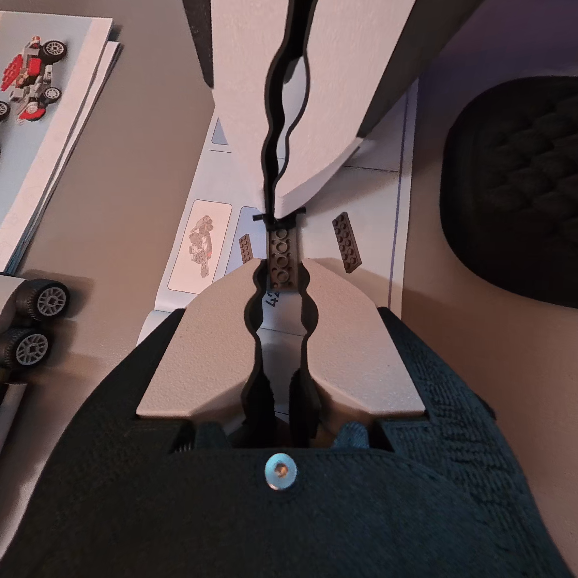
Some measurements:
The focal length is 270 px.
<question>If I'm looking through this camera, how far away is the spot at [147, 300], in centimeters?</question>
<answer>About 14.6 centimeters.</answer>
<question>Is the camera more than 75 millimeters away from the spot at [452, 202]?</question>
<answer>yes</answer>
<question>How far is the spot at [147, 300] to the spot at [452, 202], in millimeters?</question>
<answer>The distance is about 168 millimeters.</answer>
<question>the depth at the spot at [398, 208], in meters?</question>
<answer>I'd estimate 0.153 meters.</answer>
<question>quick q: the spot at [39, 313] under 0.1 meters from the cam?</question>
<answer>no</answer>
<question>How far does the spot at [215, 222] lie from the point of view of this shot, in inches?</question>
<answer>Approximately 6.1 inches.</answer>
